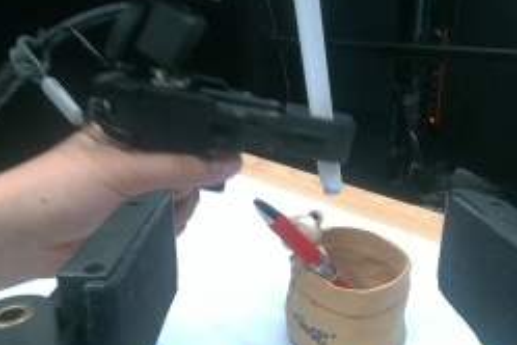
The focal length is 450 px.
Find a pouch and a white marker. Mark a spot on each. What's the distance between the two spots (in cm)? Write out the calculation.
Pouch: pixel (345, 321), depth ≈ 27.5 cm
White marker: pixel (312, 44), depth ≈ 23.3 cm
Gap across the image ≈ 15.7 cm
Depth gap = 27.5 - 23.3 = 4.2 cm
Distance = √(gap across the image² + depth gap²) = √(15.7² + 4.2²) = 16.3 cm
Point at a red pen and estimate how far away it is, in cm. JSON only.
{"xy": [287, 231], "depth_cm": 26.5}
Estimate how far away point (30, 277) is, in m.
0.233
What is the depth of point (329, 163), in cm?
26.4
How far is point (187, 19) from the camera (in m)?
0.217
